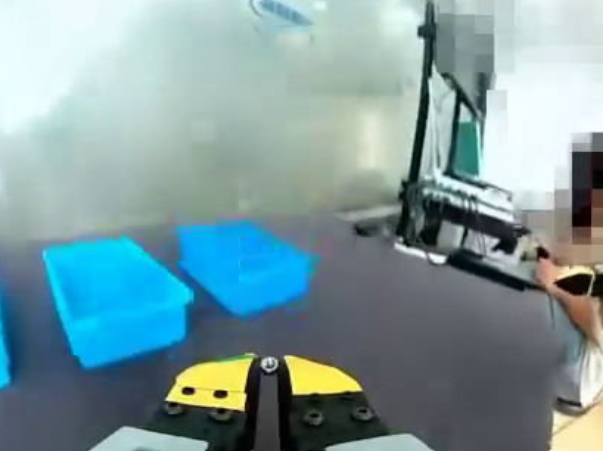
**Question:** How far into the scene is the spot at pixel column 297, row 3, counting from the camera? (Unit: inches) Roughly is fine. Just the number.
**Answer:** 26

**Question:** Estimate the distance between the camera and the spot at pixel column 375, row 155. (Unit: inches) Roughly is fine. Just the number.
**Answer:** 45

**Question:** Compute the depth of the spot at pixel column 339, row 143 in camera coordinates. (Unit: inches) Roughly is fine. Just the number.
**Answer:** 38

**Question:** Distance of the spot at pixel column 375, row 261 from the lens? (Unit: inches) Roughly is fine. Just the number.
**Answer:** 24

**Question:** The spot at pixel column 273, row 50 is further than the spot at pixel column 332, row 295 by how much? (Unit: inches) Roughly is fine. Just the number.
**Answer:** 9

